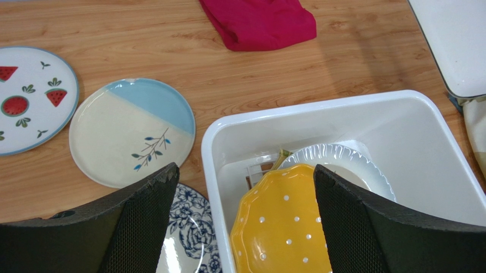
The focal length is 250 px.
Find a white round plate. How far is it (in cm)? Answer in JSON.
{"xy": [342, 162], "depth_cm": 38.8}
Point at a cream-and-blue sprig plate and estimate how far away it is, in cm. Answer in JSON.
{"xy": [132, 130], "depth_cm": 43.5}
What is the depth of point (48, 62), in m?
0.448
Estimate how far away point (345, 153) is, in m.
0.388
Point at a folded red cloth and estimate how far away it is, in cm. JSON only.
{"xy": [259, 21], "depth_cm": 52.7}
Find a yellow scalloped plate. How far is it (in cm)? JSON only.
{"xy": [282, 227], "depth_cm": 34.0}
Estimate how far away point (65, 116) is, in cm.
41.9
